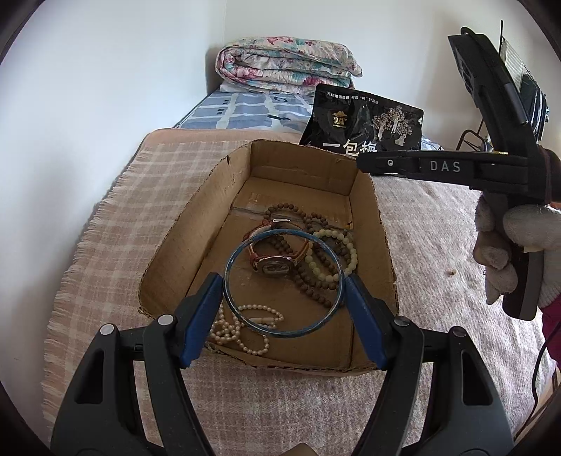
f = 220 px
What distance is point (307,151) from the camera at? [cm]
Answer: 29.1 cm
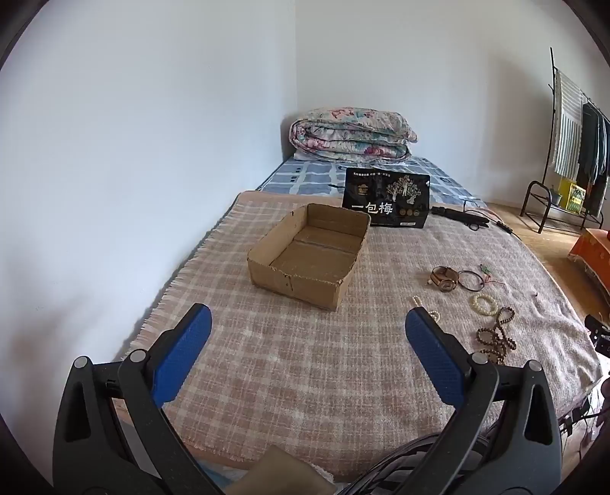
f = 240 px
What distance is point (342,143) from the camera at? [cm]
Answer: 126.4 cm
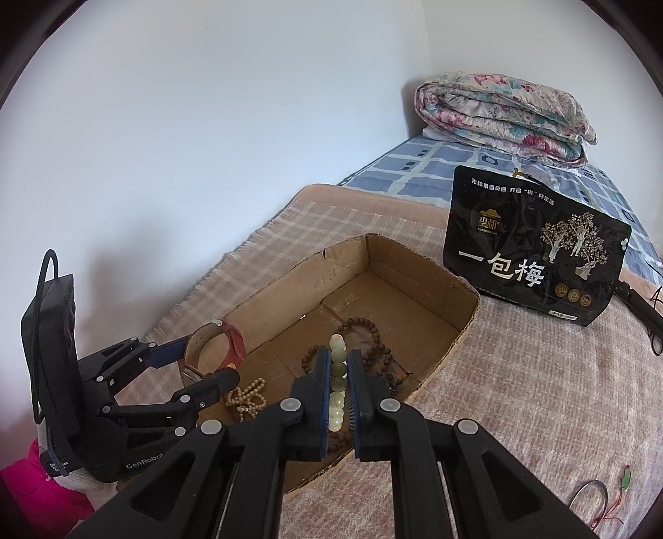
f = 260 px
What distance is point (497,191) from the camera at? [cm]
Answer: 21.3 cm
